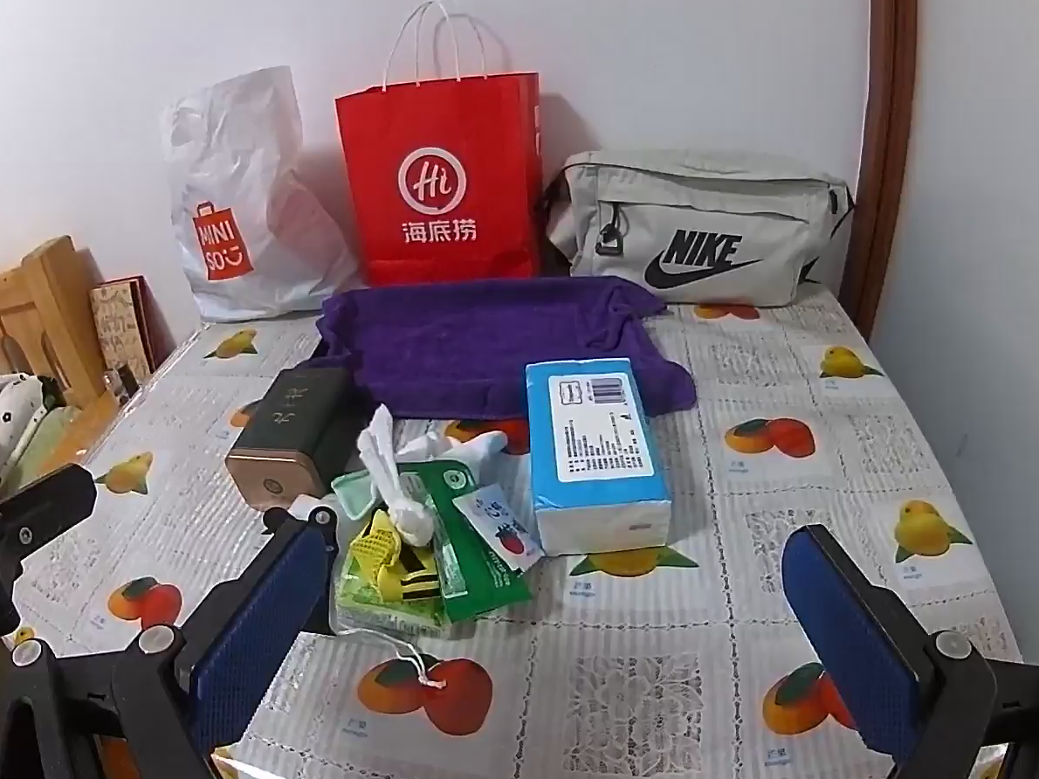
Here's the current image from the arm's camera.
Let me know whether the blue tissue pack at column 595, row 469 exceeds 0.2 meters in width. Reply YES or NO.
NO

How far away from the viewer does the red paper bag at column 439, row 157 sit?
Measured from the camera, the red paper bag at column 439, row 157 is 0.582 meters away.

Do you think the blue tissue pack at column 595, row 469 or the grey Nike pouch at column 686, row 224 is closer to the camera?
Weighing the blue tissue pack at column 595, row 469 against the grey Nike pouch at column 686, row 224 for camera distance, the nearer is the blue tissue pack.

